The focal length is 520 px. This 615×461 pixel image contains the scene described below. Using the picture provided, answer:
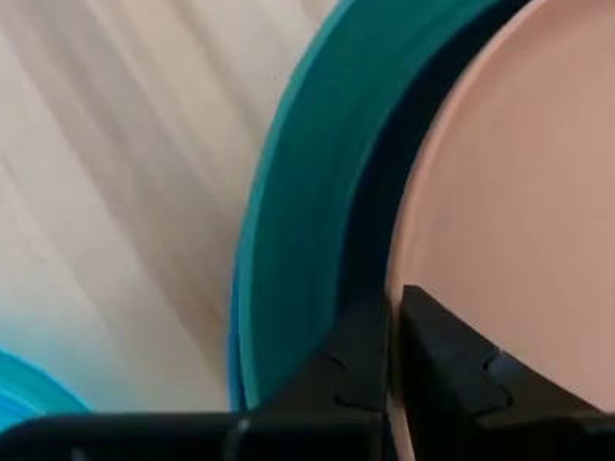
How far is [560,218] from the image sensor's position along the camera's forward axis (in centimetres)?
13.3

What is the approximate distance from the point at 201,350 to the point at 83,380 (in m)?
0.037

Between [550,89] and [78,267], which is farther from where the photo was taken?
[78,267]

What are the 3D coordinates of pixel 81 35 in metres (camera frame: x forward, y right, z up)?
(0.175, -0.074, 0.065)

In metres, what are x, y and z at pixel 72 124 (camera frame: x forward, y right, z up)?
(0.174, -0.076, 0.035)

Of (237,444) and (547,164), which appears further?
(547,164)

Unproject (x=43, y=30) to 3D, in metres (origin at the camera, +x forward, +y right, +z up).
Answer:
(0.173, -0.086, 0.065)

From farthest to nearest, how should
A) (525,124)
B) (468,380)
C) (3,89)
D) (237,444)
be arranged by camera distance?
1. (3,89)
2. (525,124)
3. (468,380)
4. (237,444)

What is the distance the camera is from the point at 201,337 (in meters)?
0.175

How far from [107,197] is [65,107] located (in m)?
0.033

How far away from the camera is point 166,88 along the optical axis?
17.7 centimetres

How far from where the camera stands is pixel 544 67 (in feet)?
0.417

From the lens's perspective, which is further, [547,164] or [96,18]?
[96,18]

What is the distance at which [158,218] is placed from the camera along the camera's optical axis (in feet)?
0.575

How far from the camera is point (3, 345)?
0.170m

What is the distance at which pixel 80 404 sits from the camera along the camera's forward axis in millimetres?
167

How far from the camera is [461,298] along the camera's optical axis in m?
0.126

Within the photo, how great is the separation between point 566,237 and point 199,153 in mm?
118

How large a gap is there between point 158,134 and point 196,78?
2.3 cm

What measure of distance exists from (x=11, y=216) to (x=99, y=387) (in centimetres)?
6.1

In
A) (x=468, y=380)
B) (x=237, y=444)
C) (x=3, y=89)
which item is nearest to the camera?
(x=237, y=444)

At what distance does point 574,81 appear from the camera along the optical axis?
12.9 centimetres

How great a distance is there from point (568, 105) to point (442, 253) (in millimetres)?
53
